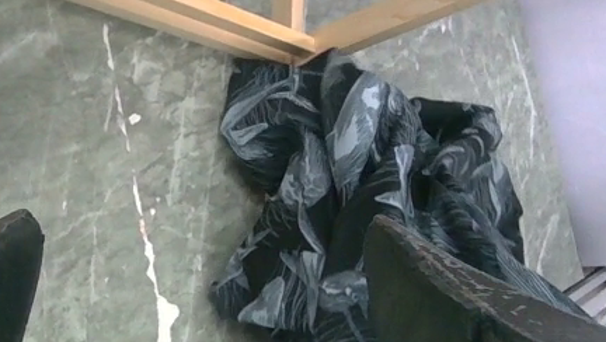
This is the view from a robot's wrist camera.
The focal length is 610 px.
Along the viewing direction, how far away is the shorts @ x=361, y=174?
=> Roughly 36 centimetres.
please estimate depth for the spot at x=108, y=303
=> Roughly 35 centimetres.
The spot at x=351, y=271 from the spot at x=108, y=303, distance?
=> Roughly 14 centimetres.
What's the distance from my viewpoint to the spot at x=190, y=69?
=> Roughly 41 centimetres.
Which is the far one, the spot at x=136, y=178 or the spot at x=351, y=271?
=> The spot at x=136, y=178.
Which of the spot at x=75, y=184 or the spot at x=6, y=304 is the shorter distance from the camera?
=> The spot at x=6, y=304.
